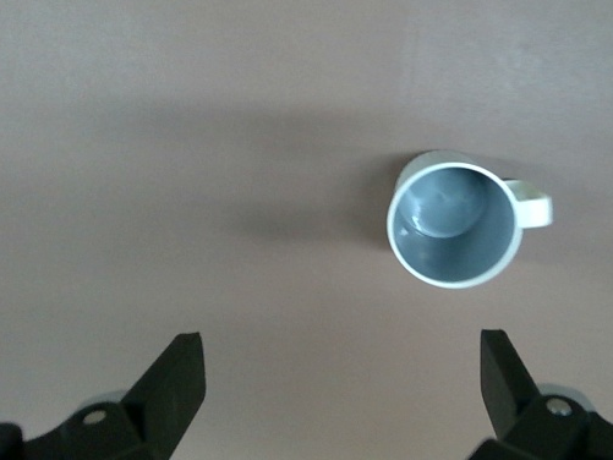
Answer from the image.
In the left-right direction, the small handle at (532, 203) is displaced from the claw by 11.3cm to the right.
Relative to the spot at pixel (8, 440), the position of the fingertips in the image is higher.
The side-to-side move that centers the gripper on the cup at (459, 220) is 8.2cm to the right.
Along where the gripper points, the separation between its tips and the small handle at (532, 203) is 13.9cm.
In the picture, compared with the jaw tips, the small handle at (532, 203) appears higher.
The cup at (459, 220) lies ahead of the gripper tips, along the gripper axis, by 21.8cm.
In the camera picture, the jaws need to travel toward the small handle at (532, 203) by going up.
